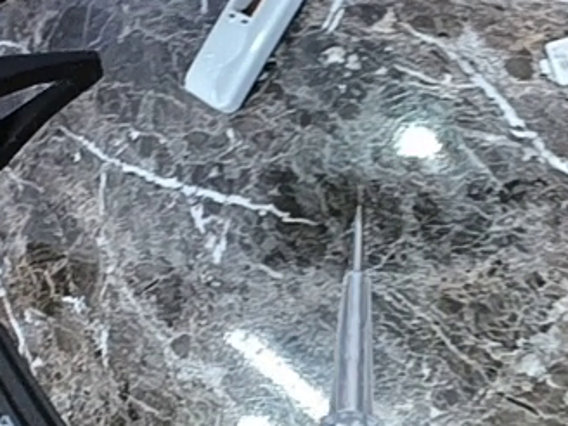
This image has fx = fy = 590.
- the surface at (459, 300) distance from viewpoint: 27.2cm.
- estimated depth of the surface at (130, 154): 42.6cm.
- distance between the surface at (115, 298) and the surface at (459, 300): 24.7cm.
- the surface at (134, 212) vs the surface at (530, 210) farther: The surface at (134, 212).
